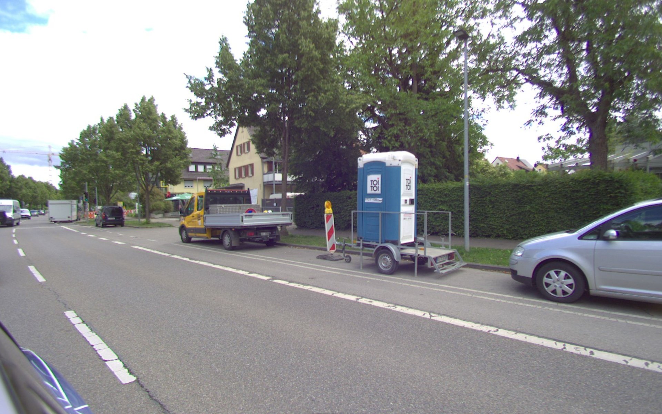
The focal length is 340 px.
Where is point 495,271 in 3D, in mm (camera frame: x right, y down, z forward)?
(3822, 1443, 7751)

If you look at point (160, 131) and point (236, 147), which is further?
point (236, 147)

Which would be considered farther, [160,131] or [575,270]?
[160,131]

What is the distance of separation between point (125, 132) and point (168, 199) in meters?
18.9

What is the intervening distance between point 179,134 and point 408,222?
1116 inches

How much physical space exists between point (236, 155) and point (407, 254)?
37.5 m

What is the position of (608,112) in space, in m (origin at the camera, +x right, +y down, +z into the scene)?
(10.66, -3.43, 12.98)

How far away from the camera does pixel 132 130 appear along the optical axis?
28046 millimetres

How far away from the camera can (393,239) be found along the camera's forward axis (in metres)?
7.82

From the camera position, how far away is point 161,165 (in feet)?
94.2

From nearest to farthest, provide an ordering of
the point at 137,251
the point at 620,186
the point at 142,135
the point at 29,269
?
the point at 29,269 → the point at 620,186 → the point at 137,251 → the point at 142,135

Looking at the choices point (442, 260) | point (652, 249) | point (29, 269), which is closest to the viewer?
point (652, 249)

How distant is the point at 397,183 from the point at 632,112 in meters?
13.3

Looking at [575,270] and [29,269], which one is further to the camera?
[29,269]

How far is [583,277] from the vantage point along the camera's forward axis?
5.08m

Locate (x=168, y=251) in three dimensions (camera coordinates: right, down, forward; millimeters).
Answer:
(-5815, 1639, 12685)

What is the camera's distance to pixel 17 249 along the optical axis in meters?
14.0

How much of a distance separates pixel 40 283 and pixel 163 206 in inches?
1593

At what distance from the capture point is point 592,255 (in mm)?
4954

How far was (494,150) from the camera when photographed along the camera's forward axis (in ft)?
76.5

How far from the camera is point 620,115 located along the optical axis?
14534 mm

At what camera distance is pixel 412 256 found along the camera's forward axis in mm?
7384

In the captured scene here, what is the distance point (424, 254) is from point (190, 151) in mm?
27161
